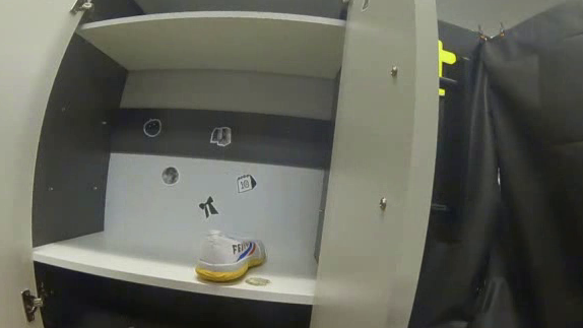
- Camera distance of the point at (150, 241)?
- 0.644m
- Guess how far the point at (424, 73) is from the lens.
- 0.177m
- the point at (332, 305) vs the point at (241, 17), which is further away
- the point at (241, 17)
- In three-dimensional space, how far apart are the point at (419, 294) and the point at (241, 17)?
- 1.078m
- depth of the point at (123, 76)
- 0.666m
